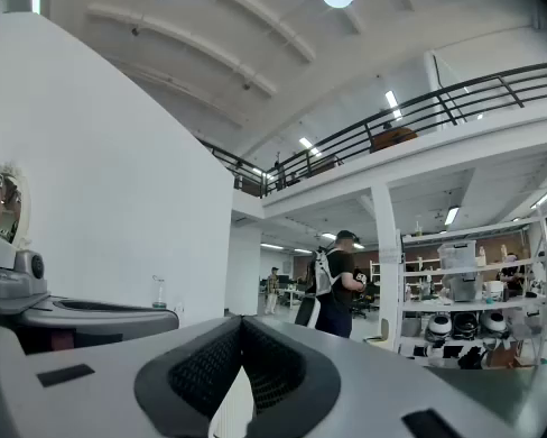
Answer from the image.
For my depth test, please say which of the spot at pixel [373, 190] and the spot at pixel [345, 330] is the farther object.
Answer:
spot at pixel [373, 190]
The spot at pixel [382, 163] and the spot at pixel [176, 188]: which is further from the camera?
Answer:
spot at pixel [382, 163]
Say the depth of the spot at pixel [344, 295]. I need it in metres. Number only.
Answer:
1.45
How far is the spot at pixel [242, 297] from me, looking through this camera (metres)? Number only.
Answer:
4.19
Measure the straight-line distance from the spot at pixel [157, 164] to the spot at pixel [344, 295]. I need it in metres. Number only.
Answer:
1.91
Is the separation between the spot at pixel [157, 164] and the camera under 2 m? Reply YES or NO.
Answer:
YES
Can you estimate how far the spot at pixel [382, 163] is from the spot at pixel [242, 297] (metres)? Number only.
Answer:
4.20
